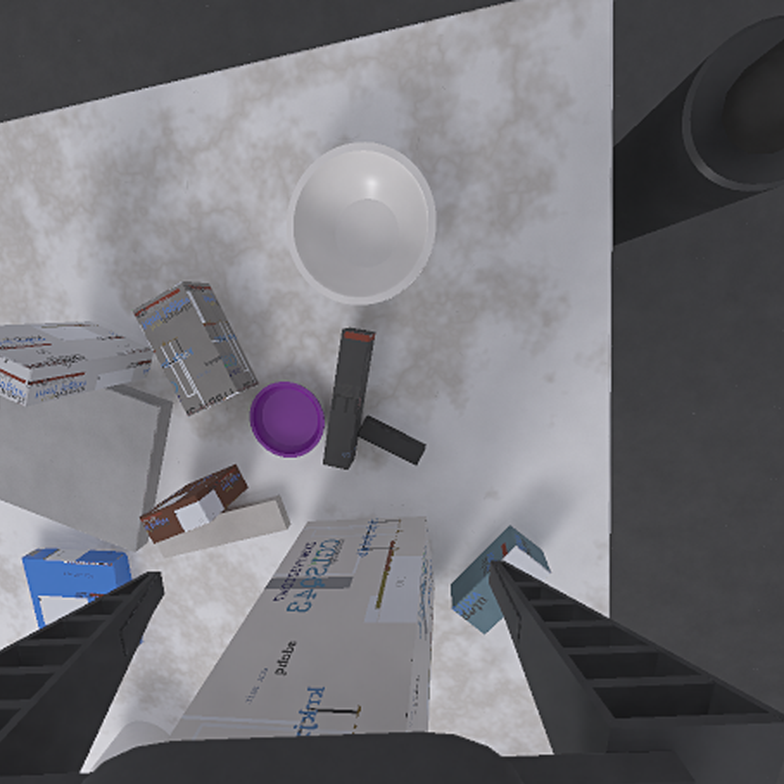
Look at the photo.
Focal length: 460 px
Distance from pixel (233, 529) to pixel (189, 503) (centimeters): 7.7 centimeters
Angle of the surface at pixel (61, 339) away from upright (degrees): 0°
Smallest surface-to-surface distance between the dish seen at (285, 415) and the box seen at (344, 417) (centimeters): 0.7 centimeters
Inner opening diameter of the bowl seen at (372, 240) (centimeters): 9.2 centimeters
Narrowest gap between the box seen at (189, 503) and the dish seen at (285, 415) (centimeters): 3.5 centimeters
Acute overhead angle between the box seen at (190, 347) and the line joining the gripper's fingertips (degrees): 66°
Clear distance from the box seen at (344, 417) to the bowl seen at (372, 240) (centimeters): 1.8 centimeters
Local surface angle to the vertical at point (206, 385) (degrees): 90°
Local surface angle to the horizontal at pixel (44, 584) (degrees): 0°
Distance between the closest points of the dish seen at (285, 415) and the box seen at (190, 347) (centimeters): 0.6 centimeters
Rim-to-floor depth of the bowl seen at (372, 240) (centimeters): 3.0 centimeters
